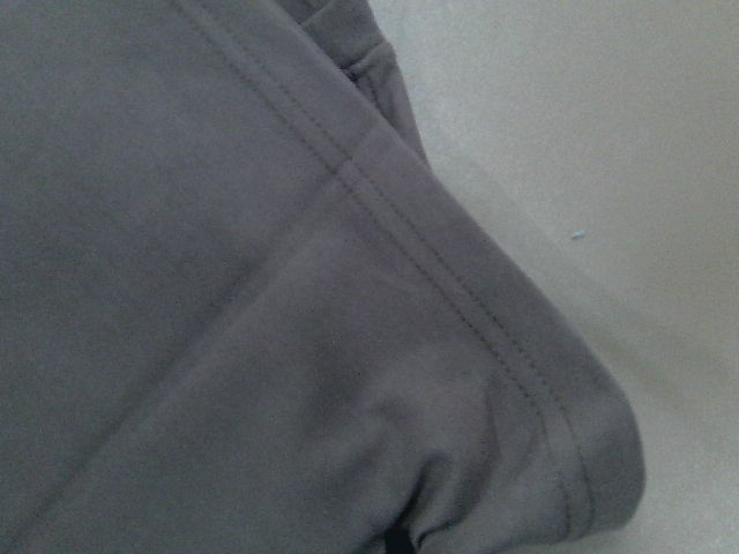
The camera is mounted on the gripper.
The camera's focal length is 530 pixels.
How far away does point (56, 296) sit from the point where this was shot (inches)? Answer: 5.9
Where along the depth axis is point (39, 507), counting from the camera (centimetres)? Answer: 14.4
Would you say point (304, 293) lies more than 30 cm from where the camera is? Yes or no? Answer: no
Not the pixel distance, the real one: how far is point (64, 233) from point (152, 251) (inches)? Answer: 1.0
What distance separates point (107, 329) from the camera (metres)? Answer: 0.149
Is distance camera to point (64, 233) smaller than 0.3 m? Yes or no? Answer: yes
